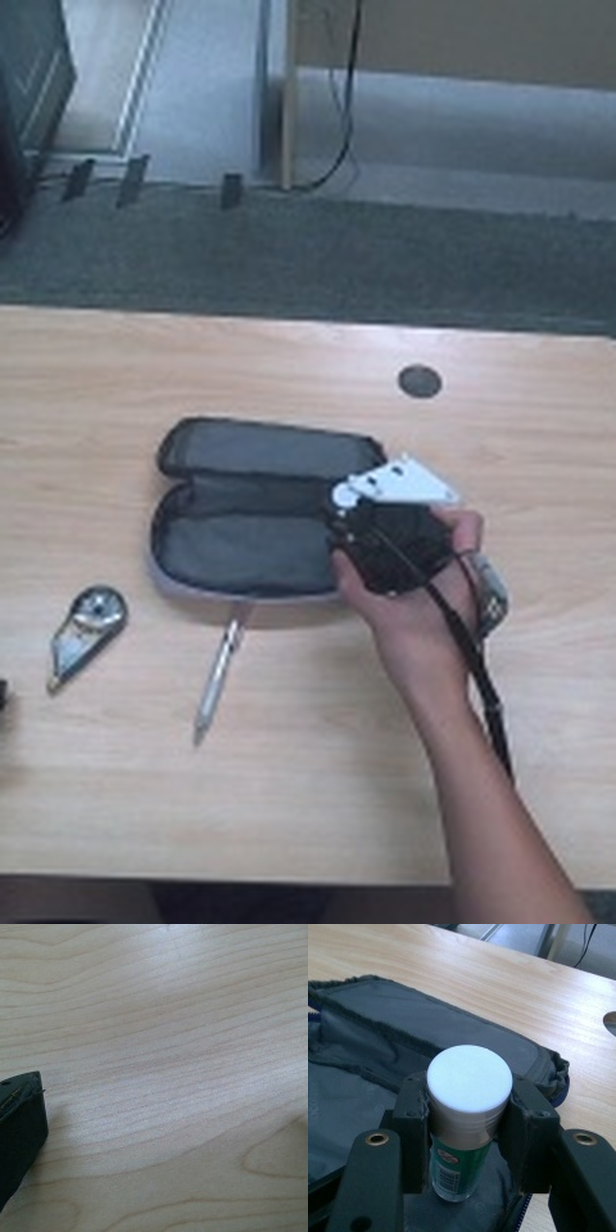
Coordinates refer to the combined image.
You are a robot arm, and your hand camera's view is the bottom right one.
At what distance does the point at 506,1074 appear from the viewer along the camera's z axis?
8.8cm

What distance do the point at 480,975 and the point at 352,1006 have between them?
0.178 metres

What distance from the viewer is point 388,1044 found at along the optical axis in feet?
0.640

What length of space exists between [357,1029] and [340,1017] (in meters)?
0.018

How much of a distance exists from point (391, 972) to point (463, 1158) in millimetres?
279

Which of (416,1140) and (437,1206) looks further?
(437,1206)

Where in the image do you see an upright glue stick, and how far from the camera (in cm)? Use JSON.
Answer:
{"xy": [465, 1117], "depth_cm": 8.0}

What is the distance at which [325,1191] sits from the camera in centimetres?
6.3

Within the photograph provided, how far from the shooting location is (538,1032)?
277 millimetres

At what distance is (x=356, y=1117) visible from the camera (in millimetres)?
188

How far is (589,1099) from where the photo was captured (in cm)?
23.2

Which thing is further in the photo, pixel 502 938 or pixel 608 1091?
pixel 502 938

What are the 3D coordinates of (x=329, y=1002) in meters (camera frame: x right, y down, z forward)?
(-0.100, -0.057, 0.203)

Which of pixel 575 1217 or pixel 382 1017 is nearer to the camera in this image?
pixel 575 1217

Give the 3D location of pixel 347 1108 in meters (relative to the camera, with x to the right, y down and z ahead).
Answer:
(-0.081, 0.021, 0.191)

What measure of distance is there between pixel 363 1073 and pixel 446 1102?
0.480 ft

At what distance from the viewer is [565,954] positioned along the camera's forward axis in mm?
1581

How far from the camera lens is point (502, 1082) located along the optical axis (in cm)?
8.6
